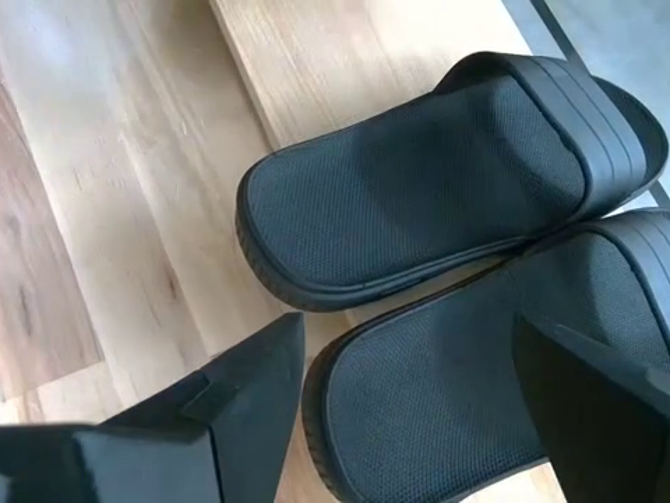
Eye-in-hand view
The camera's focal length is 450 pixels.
| the spot at x=28, y=126 distance from lens (cm) | 26.0 |
| viewer distance to the spot at x=137, y=355 (cm) | 23.3 |
| the spot at x=663, y=193 distance to camera (cm) | 161.8 |
| 3D distance between the spot at x=663, y=193 and the spot at x=81, y=183 (cm) | 195.7 |
| sensor-to-spot at x=218, y=248 distance (cm) | 26.0 |
